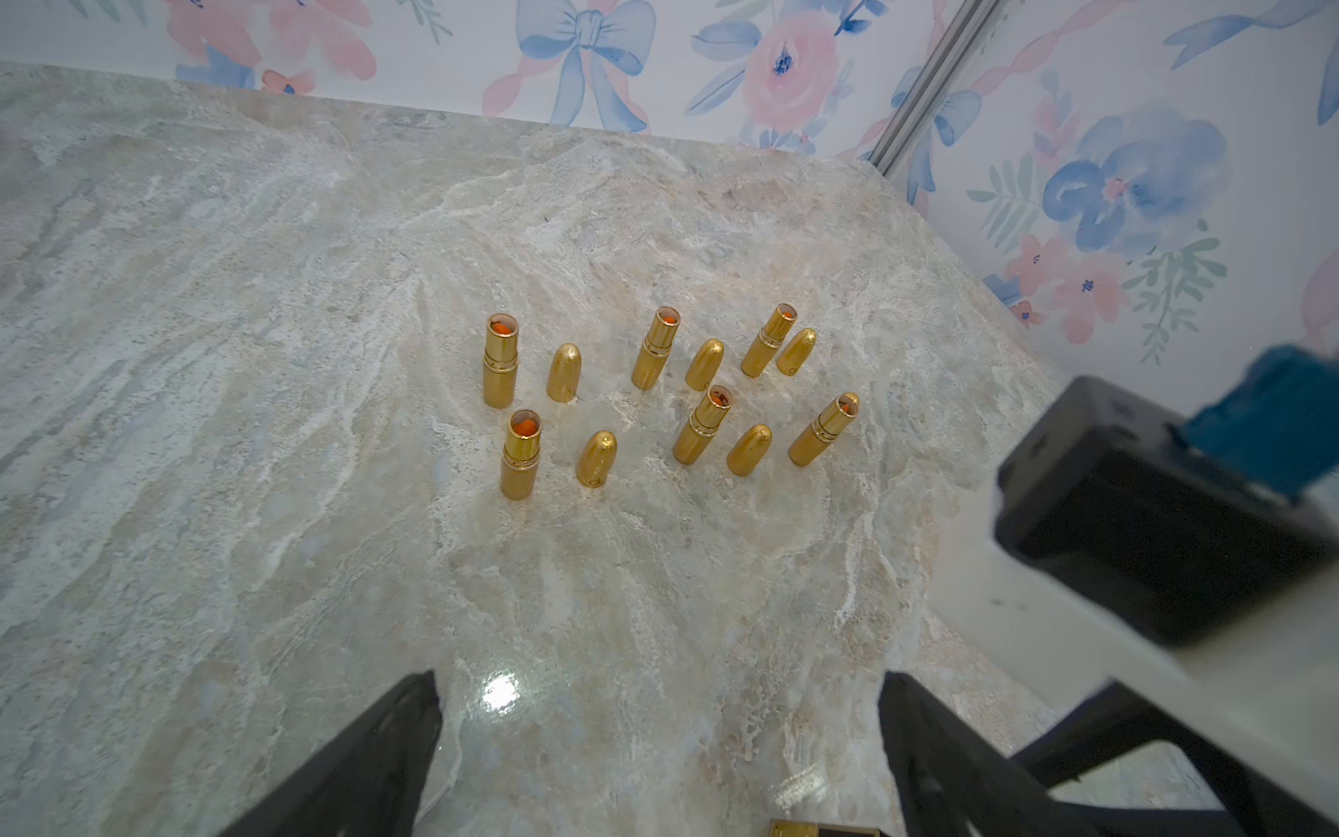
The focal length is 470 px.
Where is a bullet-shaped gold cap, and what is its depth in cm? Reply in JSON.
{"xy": [704, 367], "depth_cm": 34.1}
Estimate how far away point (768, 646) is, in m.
0.262
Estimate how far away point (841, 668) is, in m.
0.268
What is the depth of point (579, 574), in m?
0.252
